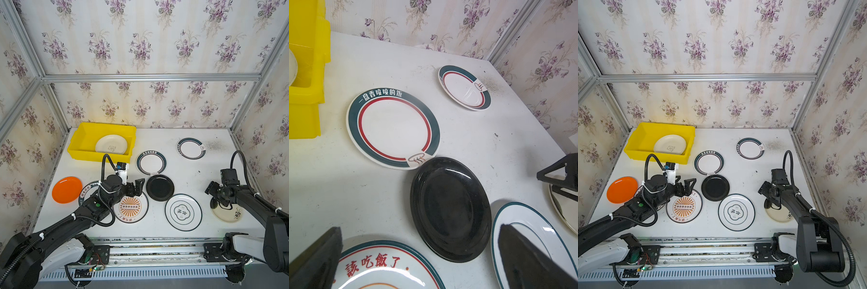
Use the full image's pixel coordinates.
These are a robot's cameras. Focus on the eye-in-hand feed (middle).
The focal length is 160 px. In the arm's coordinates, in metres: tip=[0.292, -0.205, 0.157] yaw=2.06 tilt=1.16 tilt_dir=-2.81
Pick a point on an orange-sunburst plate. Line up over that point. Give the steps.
Orange-sunburst plate: pixel (384, 265)
Spot straight below the gripper: (381, 258)
Offset right in the image ≈ 0.005 m
Offset up in the image ≈ -0.006 m
Image right, in the arm's axes = (cos(yaw), sin(yaw)) = (cos(2.06), sin(2.06)) = (-0.470, 0.883)
Image up, in the arm's axes = (-sin(yaw), cos(yaw)) = (-0.883, -0.470)
Move = offset right × image right + offset up × image up = 0.005 × (-0.470, 0.883) + (-0.006) × (-0.883, -0.470) = (0.003, 0.007) m
Target = tip + move = (0.292, -0.205) + (0.003, 0.007) = (0.295, -0.198) m
Length of the move = √(0.003² + 0.007²) = 0.008 m
Lined up before moving (within 0.02 m)? 0.008 < 0.02, so yes
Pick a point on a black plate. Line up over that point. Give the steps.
Black plate: pixel (451, 208)
Spot straight below the gripper: (381, 258)
Offset right in the image ≈ 0.110 m
Offset up in the image ≈ 0.069 m
Image right, in the arm's axes = (cos(yaw), sin(yaw)) = (cos(2.06), sin(2.06)) = (-0.470, 0.883)
Image up, in the arm's axes = (-sin(yaw), cos(yaw)) = (-0.883, -0.470)
Move = offset right × image right + offset up × image up = 0.110 × (-0.470, 0.883) + 0.069 × (-0.883, -0.470) = (-0.113, 0.065) m
Target = tip + move = (0.292, -0.205) + (-0.113, 0.065) = (0.179, -0.140) m
Length of the move = √((-0.113)² + 0.065²) = 0.130 m
Lined up before moving (within 0.02 m)? 0.130 ≥ 0.02, so no
